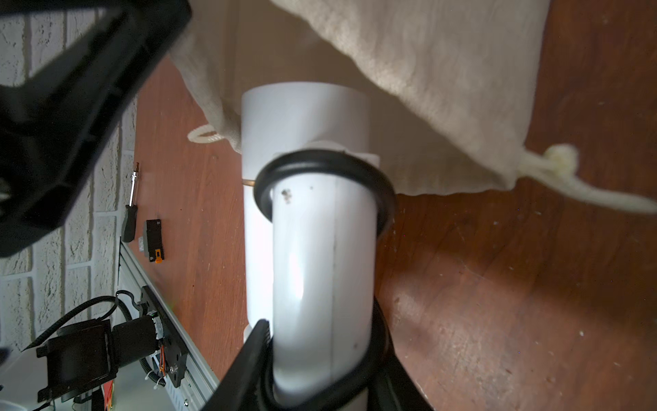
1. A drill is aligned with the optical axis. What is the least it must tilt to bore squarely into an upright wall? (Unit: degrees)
55
